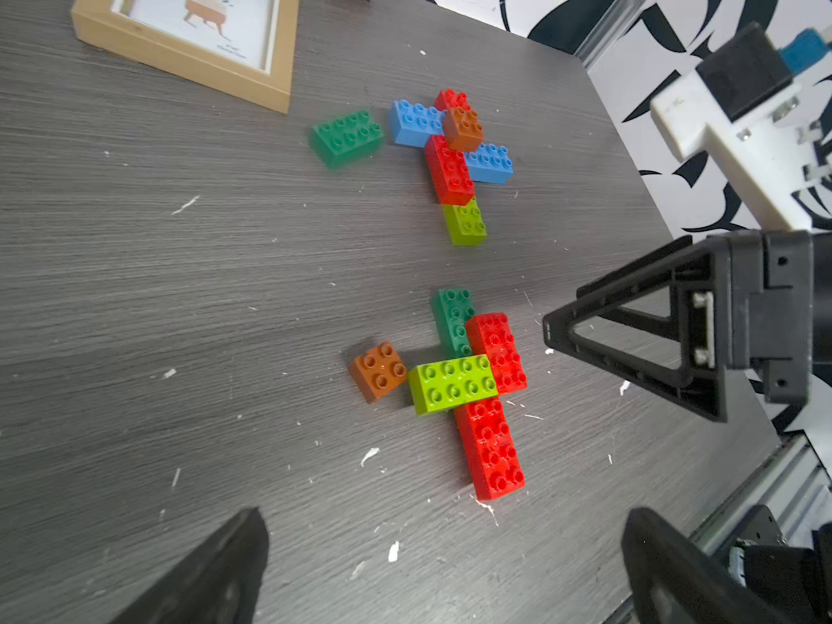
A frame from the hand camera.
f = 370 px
Need the vertical delta between the gripper's pointing axis and the dark green lego brick at [345, 140] in end-effector coordinates.
A. 7.2 centimeters up
B. 7.2 centimeters down
Answer: A
Could you work out how far sideways the hand needs to shift to line up with the orange-brown square brick at [378, 371]?
A. 4.3 centimeters to the right
B. 4.3 centimeters to the left
Answer: B
whats the distance to the lime brick at [448, 383] from the gripper fingers
A. 4.6 centimeters
B. 2.3 centimeters
C. 9.1 centimeters
D. 18.0 centimeters
Answer: D
